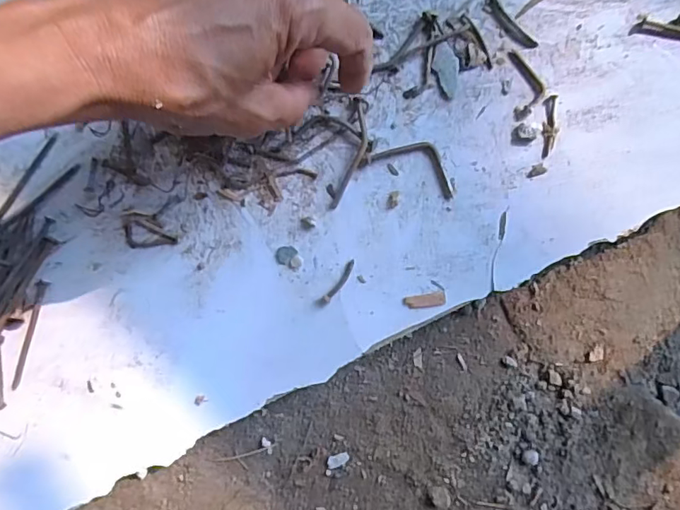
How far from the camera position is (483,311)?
0.346 metres

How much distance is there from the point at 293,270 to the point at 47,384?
17.8cm

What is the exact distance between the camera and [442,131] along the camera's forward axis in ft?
1.041

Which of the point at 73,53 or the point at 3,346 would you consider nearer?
the point at 73,53

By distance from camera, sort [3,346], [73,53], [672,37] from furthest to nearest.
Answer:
[3,346] > [672,37] > [73,53]

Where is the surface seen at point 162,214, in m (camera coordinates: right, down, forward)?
(-0.114, -0.026, 0.331)

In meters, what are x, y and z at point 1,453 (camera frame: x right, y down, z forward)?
(-0.223, 0.131, 0.341)

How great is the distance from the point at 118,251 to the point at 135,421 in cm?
11.1

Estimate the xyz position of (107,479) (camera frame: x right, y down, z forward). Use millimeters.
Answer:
(-153, 148, 341)

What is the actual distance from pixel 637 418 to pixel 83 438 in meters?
0.365

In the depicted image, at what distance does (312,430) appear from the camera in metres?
0.351

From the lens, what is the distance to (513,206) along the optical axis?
314 millimetres

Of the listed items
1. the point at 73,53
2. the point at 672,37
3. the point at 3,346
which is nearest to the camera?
the point at 73,53

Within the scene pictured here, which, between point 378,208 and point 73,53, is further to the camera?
point 378,208

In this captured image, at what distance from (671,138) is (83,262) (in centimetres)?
36.5

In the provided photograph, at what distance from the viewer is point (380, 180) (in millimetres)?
321

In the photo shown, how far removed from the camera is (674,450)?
0.339 metres

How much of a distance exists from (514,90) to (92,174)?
0.881 feet

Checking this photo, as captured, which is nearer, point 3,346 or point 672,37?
point 672,37

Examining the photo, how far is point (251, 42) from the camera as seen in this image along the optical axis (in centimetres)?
21.4

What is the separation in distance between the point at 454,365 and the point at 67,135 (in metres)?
0.296

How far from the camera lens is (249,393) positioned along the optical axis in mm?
333

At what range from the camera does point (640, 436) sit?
13.41 inches
